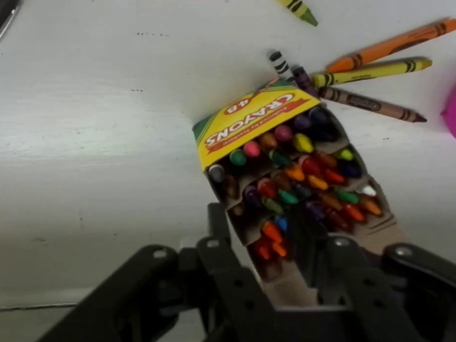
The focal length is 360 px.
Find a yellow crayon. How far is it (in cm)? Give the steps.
Pixel: (415, 64)
Opposite edges: (312, 81), (431, 62)
Span in the image = sqrt((431 - 312)^2 + (81 - 62)^2) = 121 px
Actual span ≈ 8.8 cm
Depth = focal length * actual span / span in the image = 360 * 8.8 / 121 = 26.2 cm
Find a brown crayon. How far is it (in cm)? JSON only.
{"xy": [336, 95], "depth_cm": 26.7}
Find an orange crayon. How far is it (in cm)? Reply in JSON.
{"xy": [439, 28], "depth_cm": 25.2}
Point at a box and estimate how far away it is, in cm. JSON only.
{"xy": [266, 109], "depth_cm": 21.0}
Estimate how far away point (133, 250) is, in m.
0.32
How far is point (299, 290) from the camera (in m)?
0.18
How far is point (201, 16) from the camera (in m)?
0.24
